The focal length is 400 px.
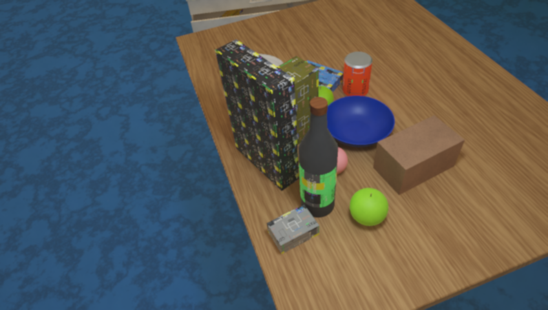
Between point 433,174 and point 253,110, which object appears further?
point 433,174

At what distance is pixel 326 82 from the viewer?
1138 millimetres

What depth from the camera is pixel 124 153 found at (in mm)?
2163

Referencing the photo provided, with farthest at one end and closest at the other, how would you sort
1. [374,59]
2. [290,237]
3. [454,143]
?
1. [374,59]
2. [454,143]
3. [290,237]

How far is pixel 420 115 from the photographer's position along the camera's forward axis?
106.2cm

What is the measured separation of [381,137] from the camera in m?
0.991

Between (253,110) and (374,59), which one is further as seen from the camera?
(374,59)

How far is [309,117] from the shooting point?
0.988m

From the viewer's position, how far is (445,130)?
2.937 ft

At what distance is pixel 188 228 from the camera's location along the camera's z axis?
5.948 feet

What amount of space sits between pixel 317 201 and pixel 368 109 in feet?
1.175

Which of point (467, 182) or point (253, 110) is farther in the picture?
point (467, 182)

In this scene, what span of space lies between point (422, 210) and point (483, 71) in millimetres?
551

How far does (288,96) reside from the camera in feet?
2.452

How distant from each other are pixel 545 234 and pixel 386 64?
63.7 centimetres

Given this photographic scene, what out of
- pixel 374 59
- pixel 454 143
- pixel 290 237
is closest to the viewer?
pixel 290 237

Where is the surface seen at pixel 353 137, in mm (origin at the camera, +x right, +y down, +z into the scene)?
(205, -44, 1022)

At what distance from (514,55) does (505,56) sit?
0.168ft

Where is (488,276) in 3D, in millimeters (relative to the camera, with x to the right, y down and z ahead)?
(410, 233, 761)

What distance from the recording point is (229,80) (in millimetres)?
834

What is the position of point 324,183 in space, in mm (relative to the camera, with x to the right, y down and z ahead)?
(99, 57, 786)

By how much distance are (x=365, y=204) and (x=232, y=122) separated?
36.3 cm

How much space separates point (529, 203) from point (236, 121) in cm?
66.8
